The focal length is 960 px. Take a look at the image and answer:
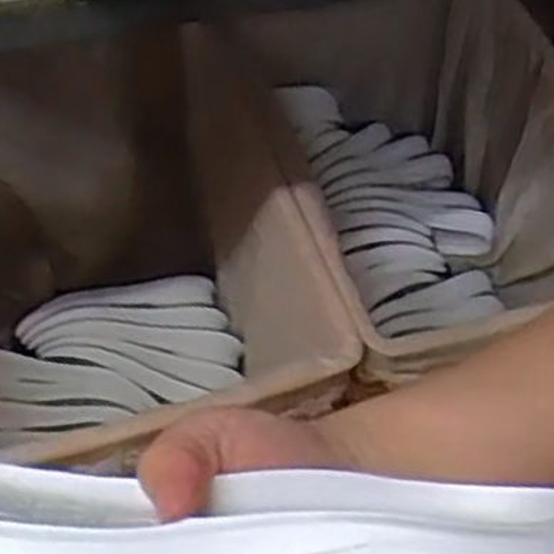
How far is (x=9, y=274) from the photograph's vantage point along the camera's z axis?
131.5 cm

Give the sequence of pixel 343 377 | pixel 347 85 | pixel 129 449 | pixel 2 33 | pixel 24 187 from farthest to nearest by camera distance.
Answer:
pixel 347 85, pixel 24 187, pixel 343 377, pixel 129 449, pixel 2 33

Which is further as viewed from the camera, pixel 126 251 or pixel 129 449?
pixel 126 251

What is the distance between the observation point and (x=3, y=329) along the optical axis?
133.9 centimetres

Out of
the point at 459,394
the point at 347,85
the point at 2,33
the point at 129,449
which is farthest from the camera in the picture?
the point at 347,85

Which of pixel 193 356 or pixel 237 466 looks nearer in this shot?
pixel 237 466

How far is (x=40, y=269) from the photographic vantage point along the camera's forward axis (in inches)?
51.97

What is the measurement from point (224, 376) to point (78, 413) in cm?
20.5

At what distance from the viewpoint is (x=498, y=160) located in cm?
165.3

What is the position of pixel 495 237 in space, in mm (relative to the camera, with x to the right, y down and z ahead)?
(332, -61, 1487)

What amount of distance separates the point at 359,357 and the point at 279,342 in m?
0.150

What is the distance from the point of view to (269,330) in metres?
1.159

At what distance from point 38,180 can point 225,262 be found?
11.38 inches

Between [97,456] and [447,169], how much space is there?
906 mm

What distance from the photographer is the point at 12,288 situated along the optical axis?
132.6 cm

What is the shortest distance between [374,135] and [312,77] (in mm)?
171

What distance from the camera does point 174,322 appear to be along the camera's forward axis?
132.9 centimetres

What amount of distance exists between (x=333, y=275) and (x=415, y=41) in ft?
1.534

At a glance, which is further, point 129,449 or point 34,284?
point 34,284

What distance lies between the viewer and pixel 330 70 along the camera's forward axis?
1441mm

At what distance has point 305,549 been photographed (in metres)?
0.260

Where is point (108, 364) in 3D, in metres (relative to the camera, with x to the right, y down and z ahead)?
(-0.222, 0.115, 1.269)

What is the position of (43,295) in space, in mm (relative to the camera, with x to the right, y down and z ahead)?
(-327, 26, 1341)
